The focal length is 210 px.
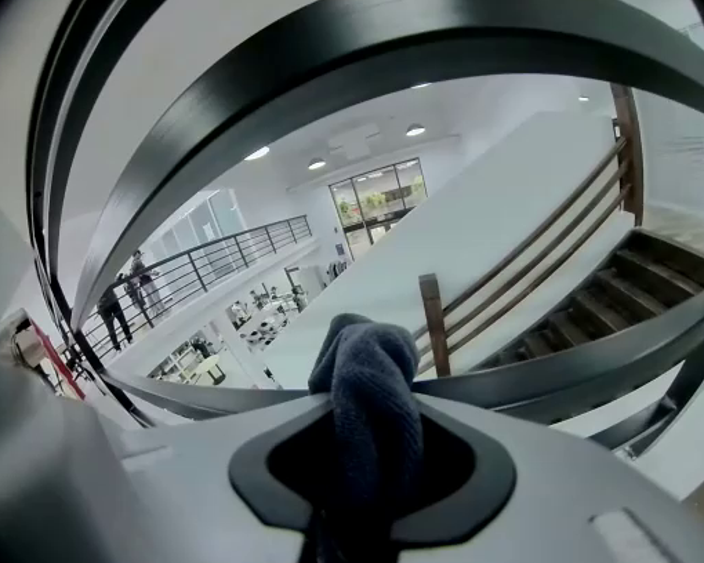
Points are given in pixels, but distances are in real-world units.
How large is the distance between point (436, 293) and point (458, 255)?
32.0cm

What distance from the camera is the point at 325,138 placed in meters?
5.214

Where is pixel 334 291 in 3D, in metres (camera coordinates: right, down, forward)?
(-0.148, 0.087, 1.783)

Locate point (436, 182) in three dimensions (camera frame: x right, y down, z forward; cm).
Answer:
(267.7, -326.0, 608.7)

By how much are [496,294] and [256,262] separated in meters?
5.323

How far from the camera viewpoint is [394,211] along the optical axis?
6.892 meters

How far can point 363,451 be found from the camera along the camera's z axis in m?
0.074

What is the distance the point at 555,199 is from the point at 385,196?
6223 mm

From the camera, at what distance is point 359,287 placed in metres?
1.702

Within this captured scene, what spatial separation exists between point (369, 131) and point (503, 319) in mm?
5294

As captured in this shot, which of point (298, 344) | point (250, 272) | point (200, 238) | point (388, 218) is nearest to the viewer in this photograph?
point (298, 344)

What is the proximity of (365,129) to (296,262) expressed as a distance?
5399mm

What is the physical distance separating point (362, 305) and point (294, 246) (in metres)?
5.041

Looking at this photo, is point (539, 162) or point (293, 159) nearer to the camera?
point (539, 162)

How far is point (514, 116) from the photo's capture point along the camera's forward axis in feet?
7.006

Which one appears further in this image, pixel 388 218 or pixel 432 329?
pixel 388 218

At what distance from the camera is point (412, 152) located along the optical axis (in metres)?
5.782

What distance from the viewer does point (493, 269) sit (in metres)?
1.315

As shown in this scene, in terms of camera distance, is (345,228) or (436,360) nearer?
(436,360)

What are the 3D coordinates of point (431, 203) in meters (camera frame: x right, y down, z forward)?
(0.534, -0.545, 1.324)

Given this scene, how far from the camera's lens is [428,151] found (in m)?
5.767

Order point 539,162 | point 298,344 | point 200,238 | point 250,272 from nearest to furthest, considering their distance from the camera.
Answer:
point 539,162 → point 298,344 → point 250,272 → point 200,238

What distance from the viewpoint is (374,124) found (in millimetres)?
4532
